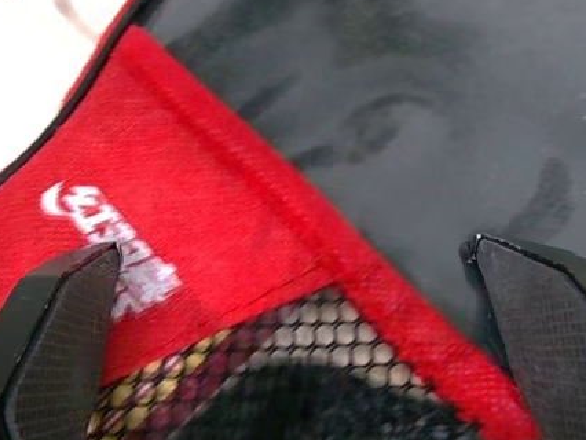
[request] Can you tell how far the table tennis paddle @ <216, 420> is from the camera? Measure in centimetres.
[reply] 10 centimetres
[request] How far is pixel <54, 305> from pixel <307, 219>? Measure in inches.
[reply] 2 inches
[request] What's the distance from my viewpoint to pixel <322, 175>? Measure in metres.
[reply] 0.11 metres
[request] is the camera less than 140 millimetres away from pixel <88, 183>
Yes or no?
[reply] yes
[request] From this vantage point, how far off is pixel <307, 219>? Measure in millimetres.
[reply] 105 millimetres
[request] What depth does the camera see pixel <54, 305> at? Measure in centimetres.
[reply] 7 centimetres
